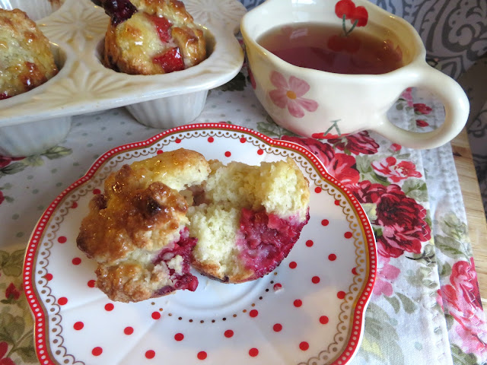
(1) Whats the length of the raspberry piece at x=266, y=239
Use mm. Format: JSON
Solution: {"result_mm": 39}
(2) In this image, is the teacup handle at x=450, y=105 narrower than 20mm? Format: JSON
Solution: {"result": false}
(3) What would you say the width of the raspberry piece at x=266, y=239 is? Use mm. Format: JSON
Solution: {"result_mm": 27}
